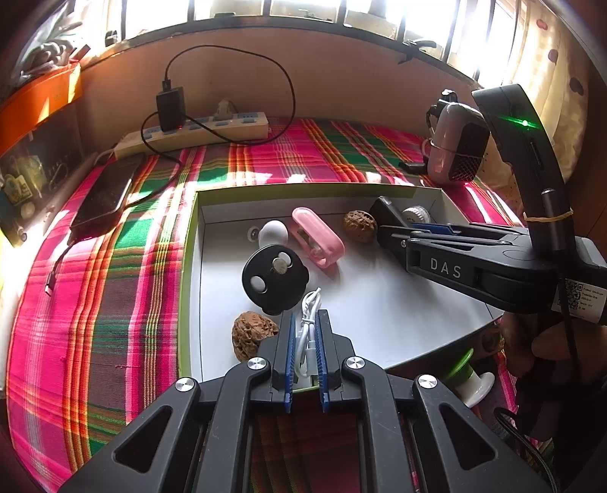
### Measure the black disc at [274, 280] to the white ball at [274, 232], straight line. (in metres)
Approximately 0.038 metres.

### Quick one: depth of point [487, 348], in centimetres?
I'd say 12.5 centimetres.

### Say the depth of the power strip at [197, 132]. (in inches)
Close to 11.1 inches.

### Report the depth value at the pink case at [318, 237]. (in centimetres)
Roughly 16.2 centimetres from the viewpoint.

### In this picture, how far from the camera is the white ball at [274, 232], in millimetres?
Depth: 159 millimetres.

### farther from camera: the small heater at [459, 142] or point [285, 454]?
Farther: the small heater at [459, 142]

